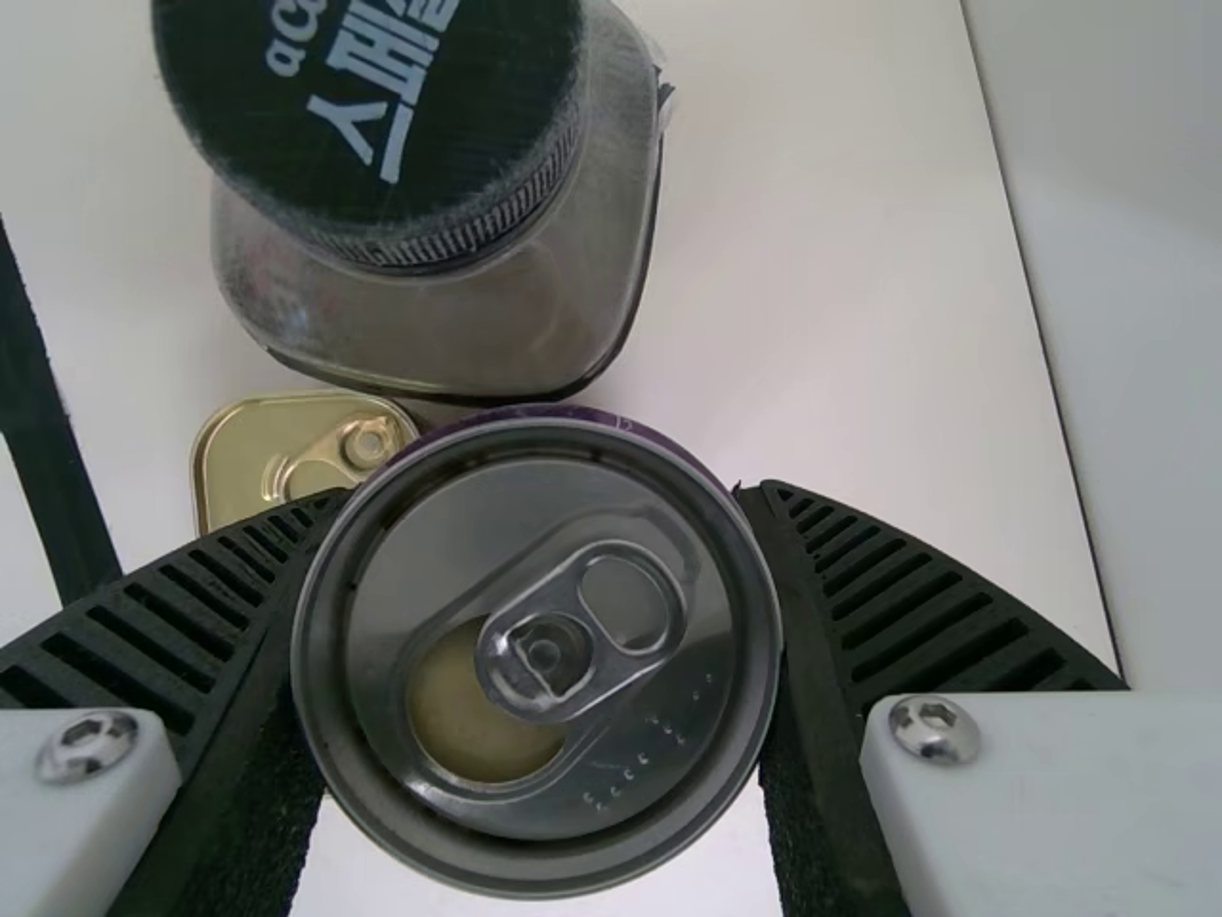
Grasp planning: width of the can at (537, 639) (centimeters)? approx. 5.2 cm
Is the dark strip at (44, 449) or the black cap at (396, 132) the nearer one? the black cap
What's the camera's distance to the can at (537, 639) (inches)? approx. 3.2 in
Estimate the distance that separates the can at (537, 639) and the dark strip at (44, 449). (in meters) approx. 0.215 m
